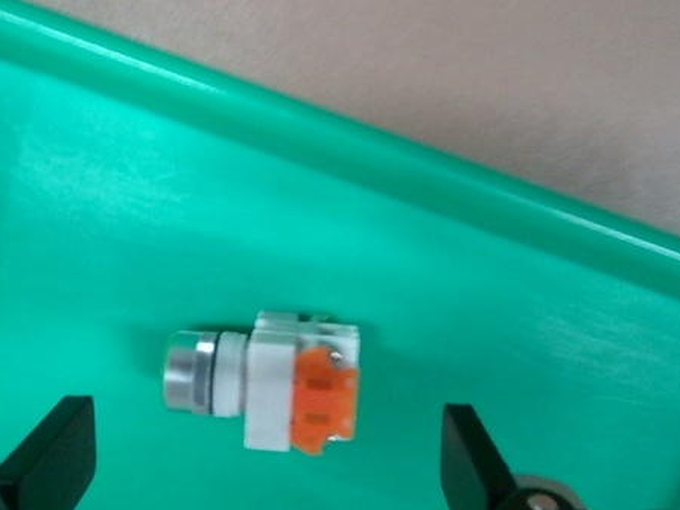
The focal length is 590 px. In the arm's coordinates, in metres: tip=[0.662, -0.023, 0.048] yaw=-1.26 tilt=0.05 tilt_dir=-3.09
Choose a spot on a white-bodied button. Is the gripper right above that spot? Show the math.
White-bodied button: pixel (262, 384)
Where the gripper would land: (273, 404)
Gap right in the picture ≈ -0.004 m
Gap up in the picture ≈ 0.007 m
Picture right, in the arm's axes = (cos(yaw), sin(yaw)) = (cos(-1.26), sin(-1.26)) = (0.306, -0.952)
Picture up, in the arm's axes = (-sin(yaw), cos(yaw)) = (0.952, 0.306)
Move = gap right · picture right + gap up · picture up = -0.004 · (0.306, -0.952) + 0.007 · (0.952, 0.306) = (0.005, 0.006) m
Target = tip + move = (0.662, -0.023) + (0.005, 0.006) = (0.667, -0.017) m
Distance to move = √(0.005² + 0.006²) = 0.008 m
Lined up (within 0.02 m)? 0.008 < 0.02, so yes
